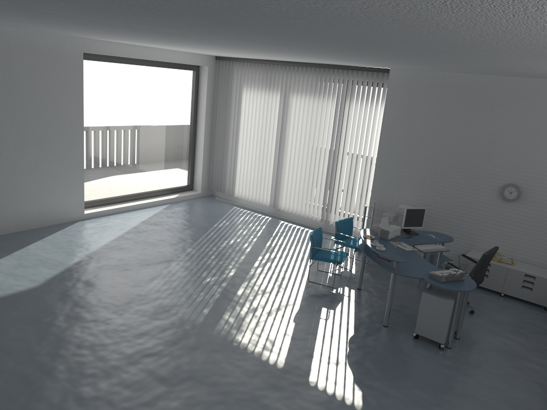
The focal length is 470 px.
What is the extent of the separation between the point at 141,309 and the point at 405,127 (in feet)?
17.1

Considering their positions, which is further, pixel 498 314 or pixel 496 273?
pixel 496 273

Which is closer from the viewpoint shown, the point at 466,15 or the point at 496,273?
the point at 466,15

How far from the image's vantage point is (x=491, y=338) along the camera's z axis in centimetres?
587

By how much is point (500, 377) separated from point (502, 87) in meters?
4.29

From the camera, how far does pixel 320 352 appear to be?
17.0ft

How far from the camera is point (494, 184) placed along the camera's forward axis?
7.40 metres

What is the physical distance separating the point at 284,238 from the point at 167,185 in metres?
3.38

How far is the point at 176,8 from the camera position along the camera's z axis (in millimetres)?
2953

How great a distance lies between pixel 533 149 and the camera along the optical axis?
7.00 m

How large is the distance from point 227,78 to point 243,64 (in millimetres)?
520

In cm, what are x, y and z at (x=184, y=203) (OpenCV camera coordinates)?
(-197, -3, 1045)

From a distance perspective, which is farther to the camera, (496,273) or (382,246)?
(496,273)

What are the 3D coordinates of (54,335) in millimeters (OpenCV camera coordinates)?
(-2321, 1382, 5014)

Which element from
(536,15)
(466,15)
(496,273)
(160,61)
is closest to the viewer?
(536,15)

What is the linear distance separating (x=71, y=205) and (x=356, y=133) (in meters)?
5.33

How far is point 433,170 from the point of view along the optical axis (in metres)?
7.94

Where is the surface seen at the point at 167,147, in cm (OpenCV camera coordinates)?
(-232, -128, 1043)

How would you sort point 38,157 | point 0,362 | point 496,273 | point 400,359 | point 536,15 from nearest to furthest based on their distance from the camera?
1. point 536,15
2. point 0,362
3. point 400,359
4. point 496,273
5. point 38,157

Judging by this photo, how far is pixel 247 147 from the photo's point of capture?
34.1ft

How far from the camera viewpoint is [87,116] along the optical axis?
28.6ft

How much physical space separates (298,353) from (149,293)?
2182 millimetres

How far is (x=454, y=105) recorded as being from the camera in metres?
7.58
